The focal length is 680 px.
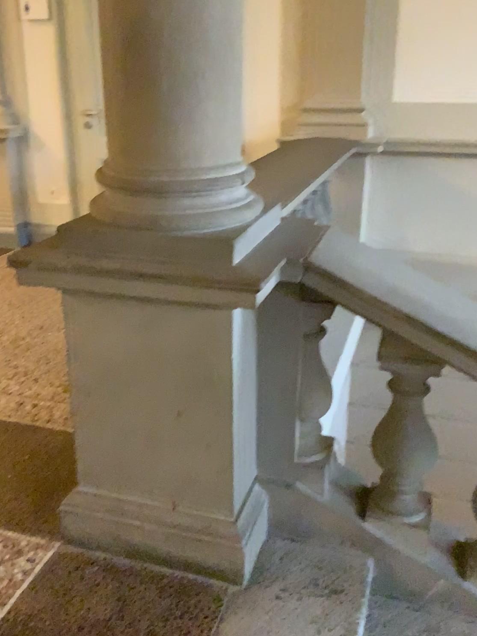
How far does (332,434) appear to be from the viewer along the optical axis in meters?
2.31

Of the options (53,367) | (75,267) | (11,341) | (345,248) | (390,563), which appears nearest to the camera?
(75,267)

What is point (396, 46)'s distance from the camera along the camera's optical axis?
3978 millimetres

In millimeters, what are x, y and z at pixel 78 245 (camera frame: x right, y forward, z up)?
(-400, 1692, 182)

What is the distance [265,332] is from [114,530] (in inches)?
28.1

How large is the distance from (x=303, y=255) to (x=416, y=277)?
33 cm

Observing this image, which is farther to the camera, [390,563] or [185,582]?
[390,563]

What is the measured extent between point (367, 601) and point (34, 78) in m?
4.10

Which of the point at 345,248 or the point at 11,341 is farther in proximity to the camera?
the point at 11,341

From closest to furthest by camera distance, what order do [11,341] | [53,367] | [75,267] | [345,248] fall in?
[75,267] < [345,248] < [53,367] < [11,341]

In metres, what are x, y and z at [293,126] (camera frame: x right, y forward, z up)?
(0.35, 4.25, 1.21)

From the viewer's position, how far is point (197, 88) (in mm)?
1612

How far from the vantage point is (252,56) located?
4153mm

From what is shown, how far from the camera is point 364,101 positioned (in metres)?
4.10

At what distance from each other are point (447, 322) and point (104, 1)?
1.15 m

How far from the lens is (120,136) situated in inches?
65.6

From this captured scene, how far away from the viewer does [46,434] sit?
2.61 m

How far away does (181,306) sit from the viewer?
169cm

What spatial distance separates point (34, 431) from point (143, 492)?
0.86 metres

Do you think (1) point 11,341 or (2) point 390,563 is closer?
(2) point 390,563

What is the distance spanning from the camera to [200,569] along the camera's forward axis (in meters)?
1.94

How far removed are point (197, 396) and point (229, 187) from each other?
0.55m

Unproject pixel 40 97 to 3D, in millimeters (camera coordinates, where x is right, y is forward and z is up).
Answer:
(-1401, 4727, 1556)
